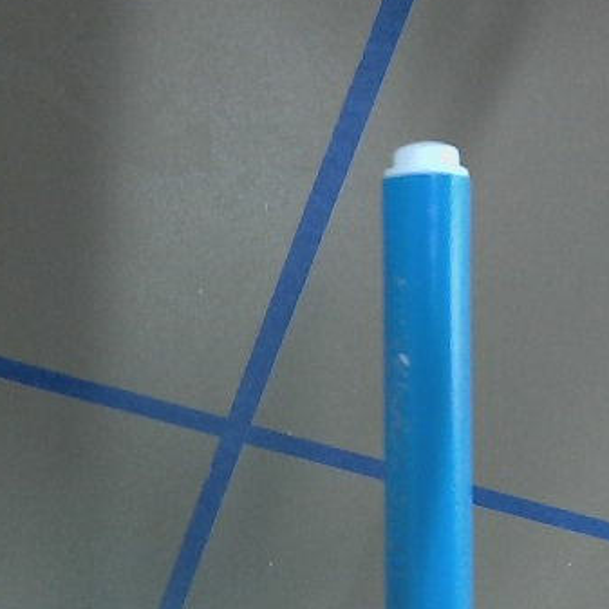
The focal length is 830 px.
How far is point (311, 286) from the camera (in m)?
0.33
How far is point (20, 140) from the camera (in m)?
0.30
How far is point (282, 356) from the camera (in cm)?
33.7
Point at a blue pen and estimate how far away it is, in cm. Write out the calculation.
Position in the image: (429, 183)
Endpoints: (385, 405), (469, 404)
Size in pixels = √((469 - 385)² + (405 - 404)²) = 84 px
Real size ≈ 1.3 cm
Depth = focal length × real size / size in pixels = 830 × 1.3 / 84 = 12.8 cm
